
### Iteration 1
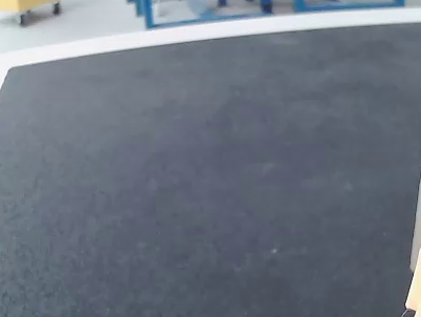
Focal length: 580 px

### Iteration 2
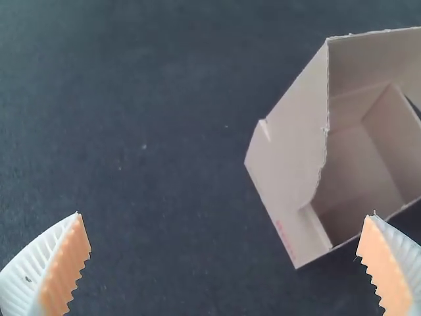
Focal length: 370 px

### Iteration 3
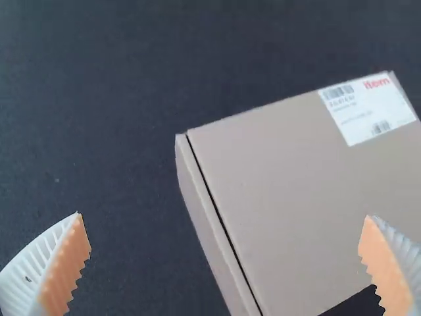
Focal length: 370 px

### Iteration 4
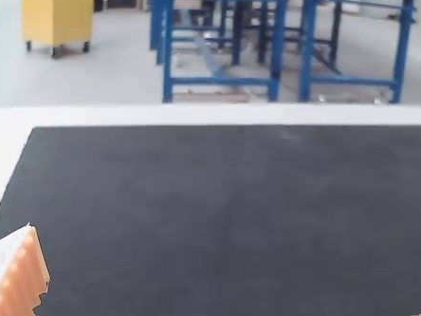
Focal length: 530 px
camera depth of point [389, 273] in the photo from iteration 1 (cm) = 41.2
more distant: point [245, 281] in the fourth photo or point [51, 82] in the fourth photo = point [51, 82] in the fourth photo
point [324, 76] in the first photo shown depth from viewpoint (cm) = 79.6
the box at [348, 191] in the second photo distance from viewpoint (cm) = 39.8
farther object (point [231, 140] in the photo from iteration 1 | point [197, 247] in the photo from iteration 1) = point [231, 140] in the photo from iteration 1
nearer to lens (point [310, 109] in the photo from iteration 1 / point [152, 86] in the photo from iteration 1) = point [310, 109] in the photo from iteration 1
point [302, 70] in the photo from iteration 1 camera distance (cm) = 81.9
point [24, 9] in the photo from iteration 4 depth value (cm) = 433.7
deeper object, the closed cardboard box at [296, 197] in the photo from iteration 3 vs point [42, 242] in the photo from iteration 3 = closed cardboard box at [296, 197] in the photo from iteration 3
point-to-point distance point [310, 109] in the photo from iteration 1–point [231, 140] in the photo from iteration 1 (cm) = 12.3
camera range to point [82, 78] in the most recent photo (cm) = 367.4
